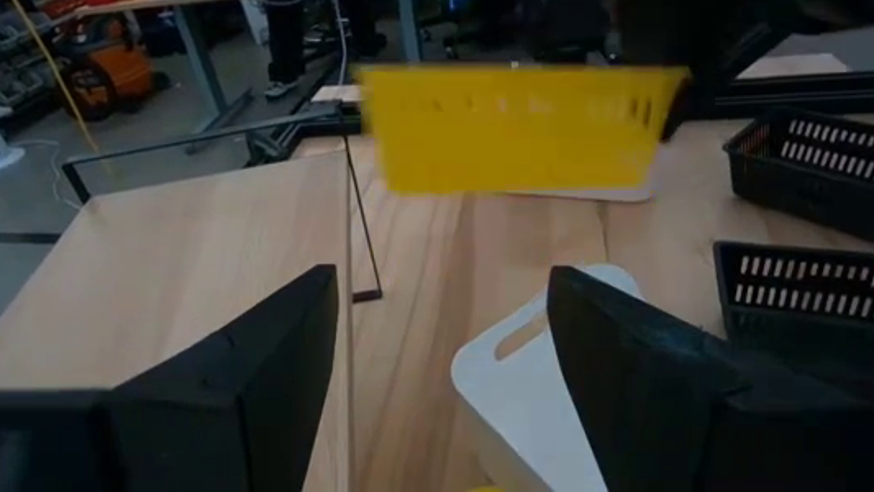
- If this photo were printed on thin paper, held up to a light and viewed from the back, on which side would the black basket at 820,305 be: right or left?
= left
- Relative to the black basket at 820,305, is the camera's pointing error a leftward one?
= yes
